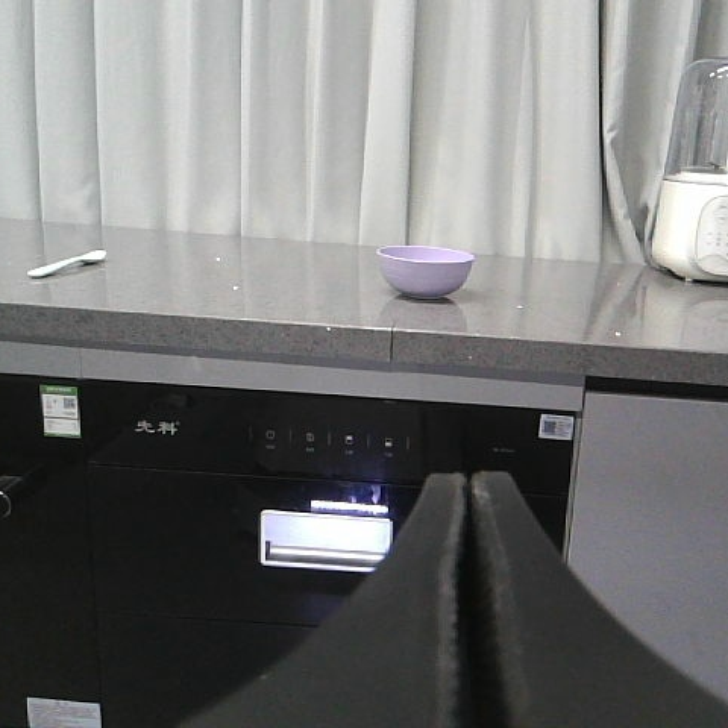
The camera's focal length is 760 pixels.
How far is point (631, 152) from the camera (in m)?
1.47
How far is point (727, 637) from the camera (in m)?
0.97
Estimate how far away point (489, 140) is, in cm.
143.8
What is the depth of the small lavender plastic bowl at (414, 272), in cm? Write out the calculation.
Actual size ≈ 11.7 cm
Edge pixels: (381, 272), (469, 272)
Size in pixels = 469 - 381 = 88 px
Depth = focal length · actual size / size in pixels = 760 · 11.7 / 88 = 101.0 cm
